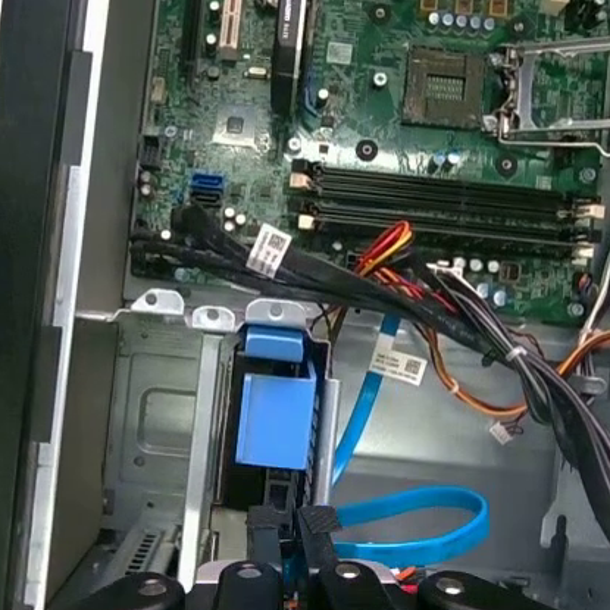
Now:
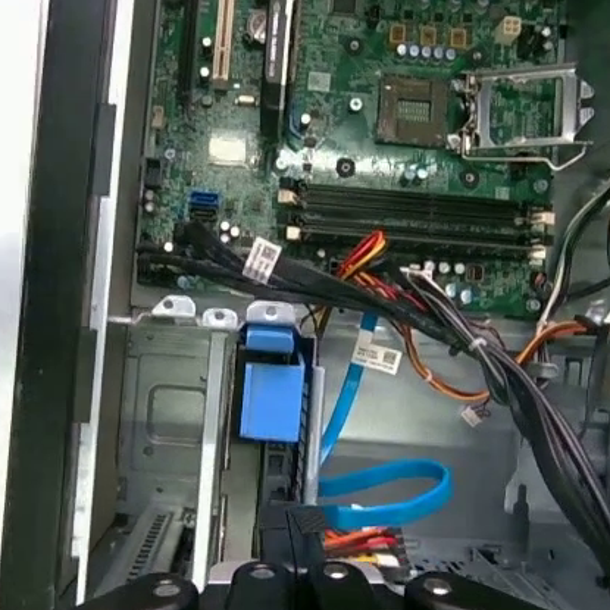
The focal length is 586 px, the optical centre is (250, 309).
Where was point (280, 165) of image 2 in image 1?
[292, 146]
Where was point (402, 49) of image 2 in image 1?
[434, 17]
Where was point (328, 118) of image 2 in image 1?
[348, 94]
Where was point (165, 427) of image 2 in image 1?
[158, 435]
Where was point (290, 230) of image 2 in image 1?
[302, 218]
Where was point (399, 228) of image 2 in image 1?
[425, 219]
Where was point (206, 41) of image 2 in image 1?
[214, 5]
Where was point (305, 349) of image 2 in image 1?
[316, 356]
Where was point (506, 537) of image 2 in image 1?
[536, 568]
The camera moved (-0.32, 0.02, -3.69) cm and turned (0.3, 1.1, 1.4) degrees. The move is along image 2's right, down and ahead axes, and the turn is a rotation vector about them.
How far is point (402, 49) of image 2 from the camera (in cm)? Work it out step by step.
Same point in image 1: (434, 17)
Lens distortion: small
Corrected for the turn = (434, 17) rotated by (-0.3, -1.1, -1.4) degrees = (414, 18)
Shift in y = 18 - 49 = -31 px
Pixels from centre = 18 - 309 = -291 px
Depth = (focal length × move down - pixels from centre × move ahead) / shift = (586 × 0.02 - (-291) × (-3.69)) / (-31) = (11.72 - 1073.79) / (-31) = -1062.07 / (-31) = 34.3 cm
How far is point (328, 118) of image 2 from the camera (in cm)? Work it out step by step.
Same point in image 1: (348, 94)
Lens distortion: small
Corrected for the turn = (348, 94) rotated by (-0.3, -1.1, -1.4) degrees = (331, 96)
Shift in y = 96 - 118 = -22 px
Pixels from centre = 96 - 309 = -213 px
Depth = (focal length × move down - pixels from centre × move ahead) / shift = (586 × 0.02 - (-213) × (-3.69)) / (-22) = (11.72 - 785.97) / (-22) = -774.25 / (-22) = 35.2 cm
